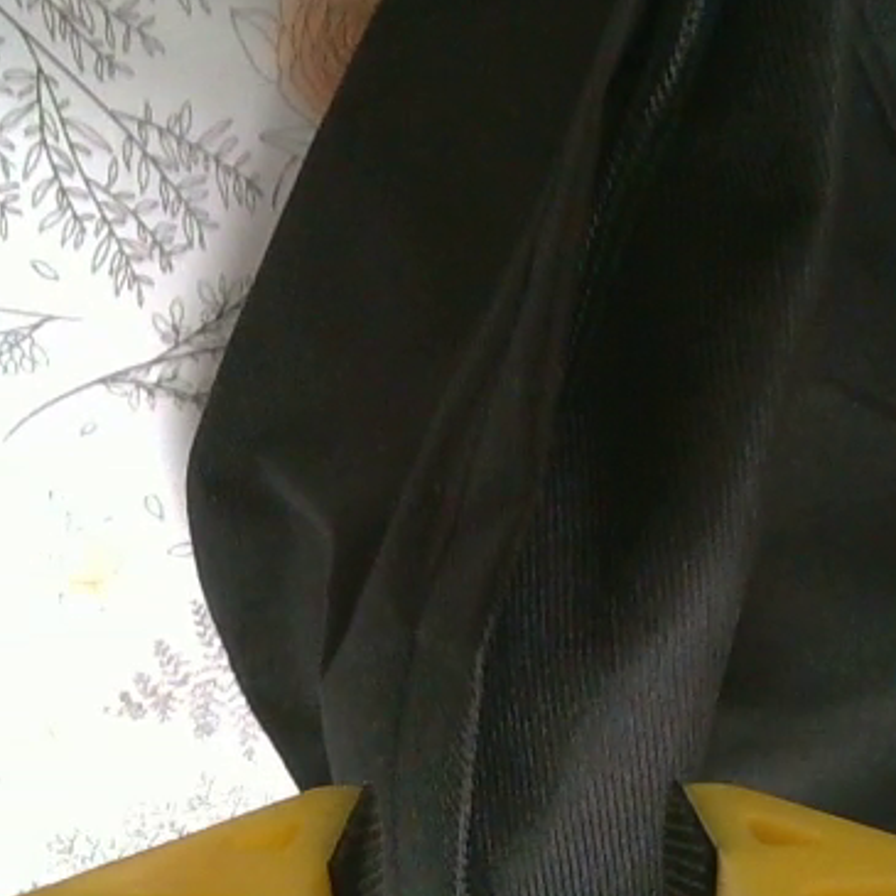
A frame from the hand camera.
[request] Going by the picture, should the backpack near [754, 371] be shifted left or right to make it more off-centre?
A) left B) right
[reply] B) right
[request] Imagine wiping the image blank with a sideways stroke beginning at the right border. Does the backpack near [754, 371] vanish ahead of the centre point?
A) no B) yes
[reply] B) yes
